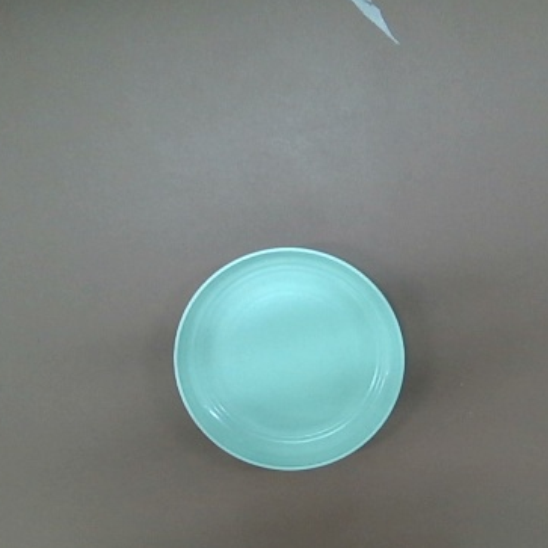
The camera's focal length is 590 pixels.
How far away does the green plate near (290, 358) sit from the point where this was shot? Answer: 0.525 m
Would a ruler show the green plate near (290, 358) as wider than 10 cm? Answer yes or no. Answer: yes
